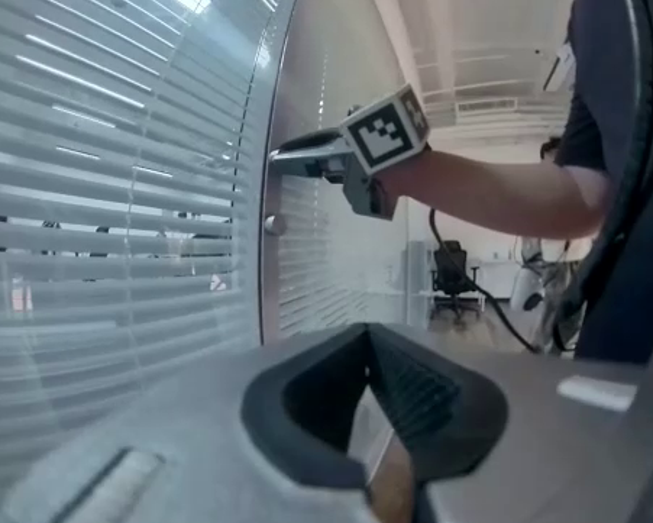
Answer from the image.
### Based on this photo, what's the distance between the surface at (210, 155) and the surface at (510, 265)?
About 319.8 cm, straight-line.

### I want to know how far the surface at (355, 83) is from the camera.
That's 53.2 cm.

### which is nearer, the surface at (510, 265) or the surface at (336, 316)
The surface at (336, 316) is nearer.

